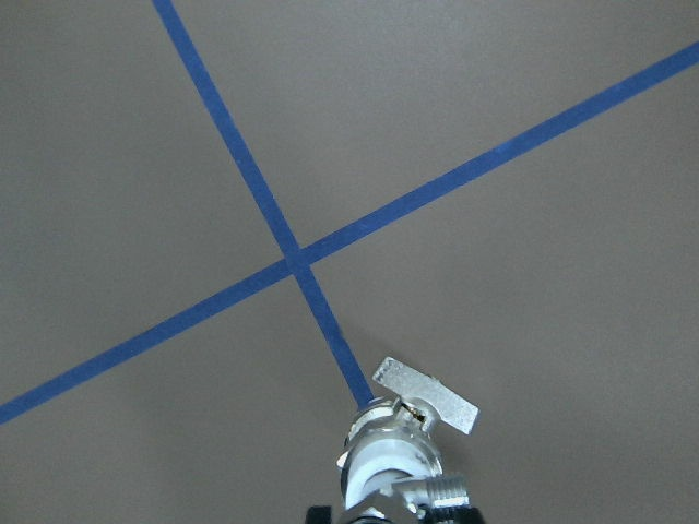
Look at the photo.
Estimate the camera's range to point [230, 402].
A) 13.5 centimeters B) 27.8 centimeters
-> B
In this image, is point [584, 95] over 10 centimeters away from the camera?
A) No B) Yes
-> B
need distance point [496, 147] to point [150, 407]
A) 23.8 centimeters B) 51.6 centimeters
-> A
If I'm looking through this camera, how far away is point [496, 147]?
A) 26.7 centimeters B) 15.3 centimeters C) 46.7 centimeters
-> A
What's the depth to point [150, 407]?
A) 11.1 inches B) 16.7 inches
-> A
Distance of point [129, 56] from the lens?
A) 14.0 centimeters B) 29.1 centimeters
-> B
